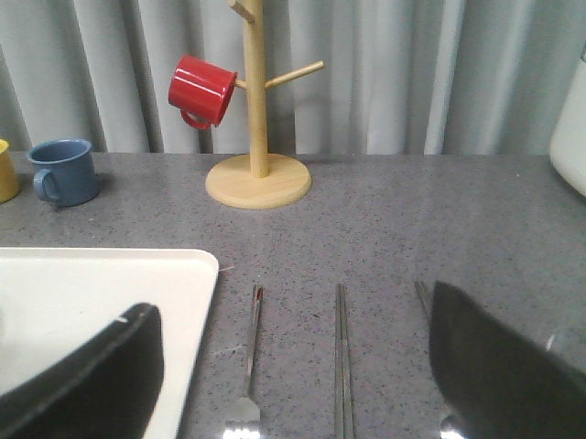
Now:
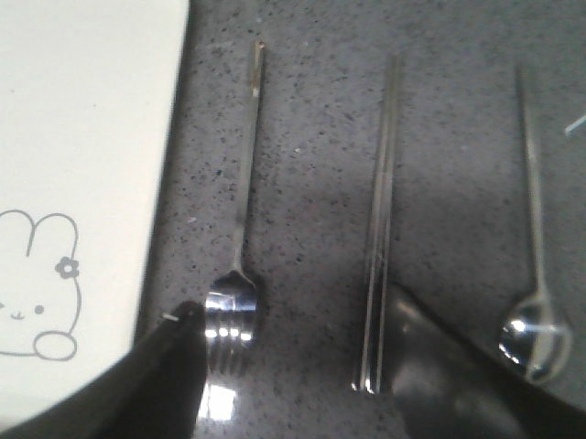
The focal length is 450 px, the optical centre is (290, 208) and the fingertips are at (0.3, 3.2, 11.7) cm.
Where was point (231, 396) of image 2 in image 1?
out of view
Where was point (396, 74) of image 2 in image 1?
[342, 293]
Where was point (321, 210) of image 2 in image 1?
[303, 367]
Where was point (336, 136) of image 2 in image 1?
[308, 326]
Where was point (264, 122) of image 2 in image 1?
[262, 322]
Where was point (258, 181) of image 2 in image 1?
[259, 354]
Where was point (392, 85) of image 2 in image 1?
[340, 298]
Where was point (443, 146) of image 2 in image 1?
[377, 326]
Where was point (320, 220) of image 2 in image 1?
[302, 373]
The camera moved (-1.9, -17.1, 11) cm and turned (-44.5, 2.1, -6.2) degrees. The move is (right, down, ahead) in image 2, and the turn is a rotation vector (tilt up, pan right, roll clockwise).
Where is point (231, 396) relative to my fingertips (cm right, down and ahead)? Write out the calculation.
In image 1: out of view, so can't triangulate
Depth by eye ≈ 22.7 cm
Right of the camera = (x - centre x) * depth / focal length = (231 - 290) * 22.7 / 450 = -3.0 cm
Down from the camera = (y - centre y) * depth / focal length = (396 - 208) * 22.7 / 450 = 9.5 cm
From the fingertips = (right, down, depth) - fingertips = (-3.0, 9.5, 22.7) - (0.3, 3.2, 11.7) = (-3.3, 6.3, 11.0) cm
Is that point where the fingertips would close? no
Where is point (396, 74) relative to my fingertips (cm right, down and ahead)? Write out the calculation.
In image 1: (342, 293)
Lens distortion: small
With the camera's turn undone = (342, 293) rotated by (44.5, -2.1, 6.2) degrees = (343, -86)
Parallax in y = -86 - 74 = -160 px
Pixels from centre = -86 - 208 = -294 px
Depth = (focal length * move down - pixels from centre * move ahead) / parallax = (450 * (-17.1) - (-294) * 11) / (-160) = (-7695 - (-3234)) / (-160) = -4461 / (-160) = 27.9 cm
Right of the camera = (x - centre x) * depth / focal length = (396 - 290) * 27.9 / 450 = 6.6 cm
Down from the camera = (y - centre y) * depth / focal length = (74 - 208) * 27.9 / 450 = -8.3 cm
From the fingertips = (right, down, depth) - fingertips = (6.6, -8.3, 27.9) - (0.3, 3.2, 11.7) = (6.3, -11.5, 16.2) cm
Is that point where the fingertips would close? no
